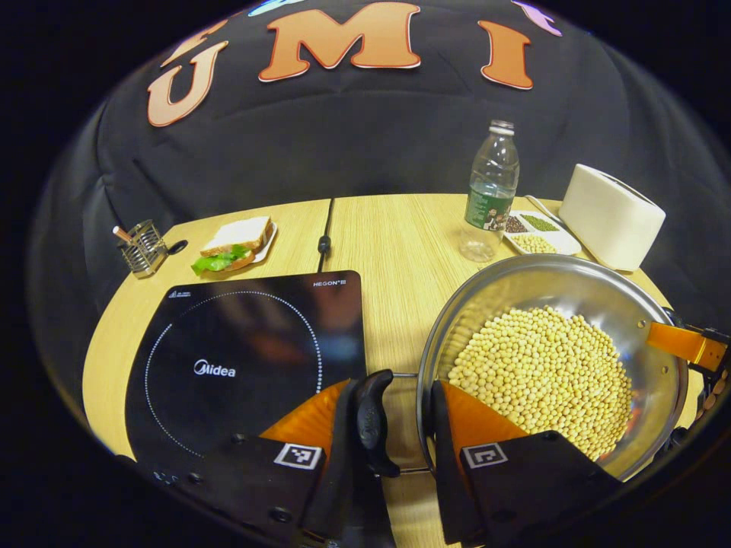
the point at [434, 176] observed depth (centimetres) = 53.3
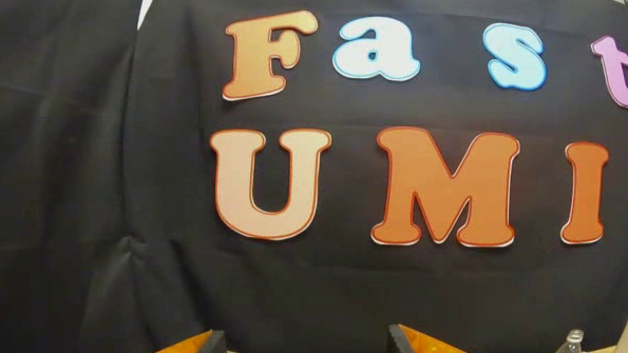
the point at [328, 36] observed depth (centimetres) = 87.7
